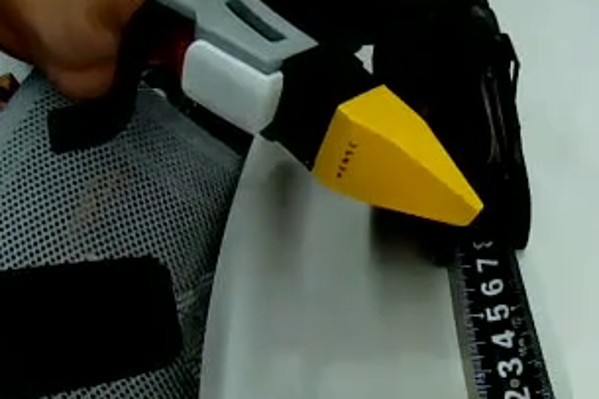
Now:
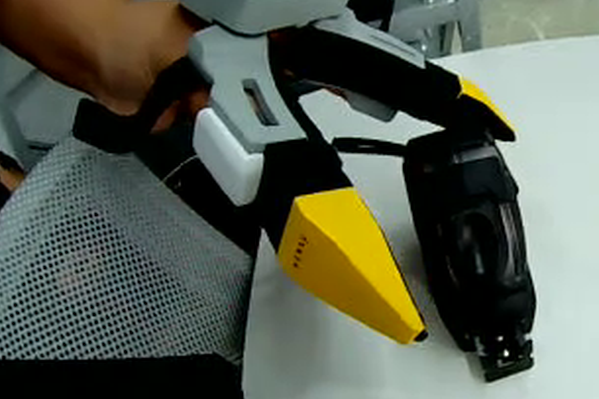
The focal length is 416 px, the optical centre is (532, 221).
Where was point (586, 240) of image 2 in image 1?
out of view
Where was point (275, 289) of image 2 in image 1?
[252, 191]
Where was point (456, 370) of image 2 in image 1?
[426, 291]
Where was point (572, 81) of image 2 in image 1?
out of view
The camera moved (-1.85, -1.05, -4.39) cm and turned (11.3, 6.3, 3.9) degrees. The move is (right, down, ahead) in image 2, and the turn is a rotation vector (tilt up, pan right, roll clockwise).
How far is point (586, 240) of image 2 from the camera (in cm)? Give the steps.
In image 1: out of view, so can't triangulate
Estimated depth ≈ 24.0 cm
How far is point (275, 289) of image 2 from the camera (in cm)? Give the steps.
In image 1: (252, 191)
Lens distortion: too large to triangulate
Estimated depth ≈ 21.6 cm
